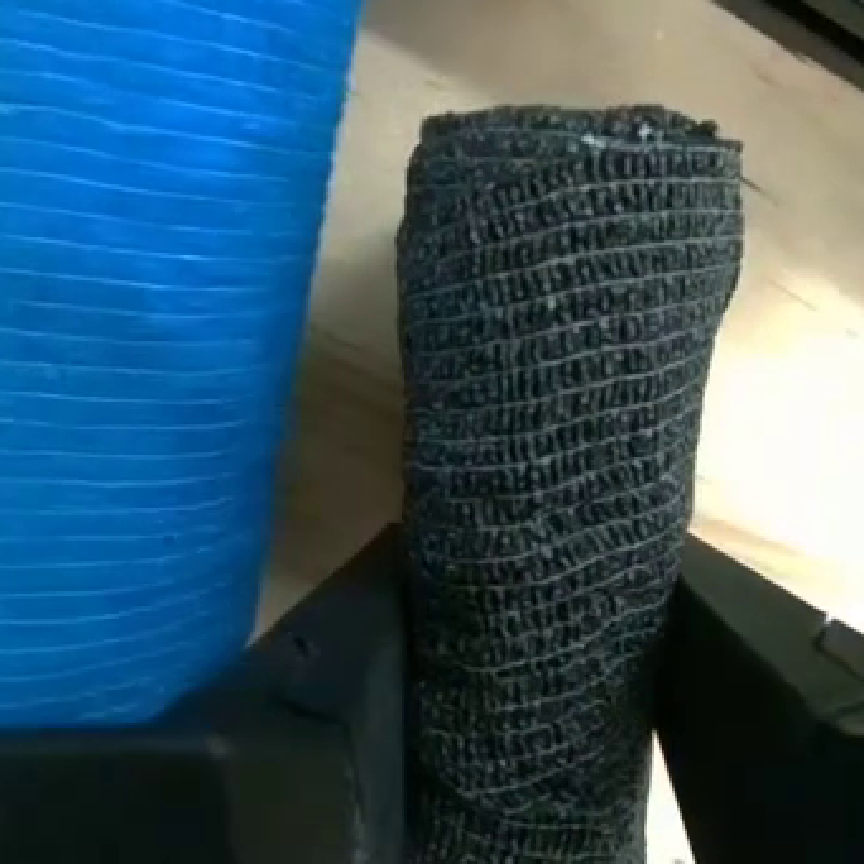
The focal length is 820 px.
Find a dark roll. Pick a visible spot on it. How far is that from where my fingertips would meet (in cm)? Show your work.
Where the fingertips would meet: at (537, 553), depth ≈ 10.9 cm
Dark roll: at (569, 236), depth ≈ 7.2 cm
Ahead = object depth − fingertip depth = 7.2 − 10.9 = -3.7 cm
Right of the fingertips ≈ -0.1 cm
Down from the fingertips ≈ -3.4 cm
Straight-line distance = √(ahead² + right² + down²) = √((-3.7)² + (-0.1)² + (-3.4)²) = 5.0 cm
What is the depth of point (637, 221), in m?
0.073
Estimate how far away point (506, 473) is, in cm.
7.6
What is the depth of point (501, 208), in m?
0.072
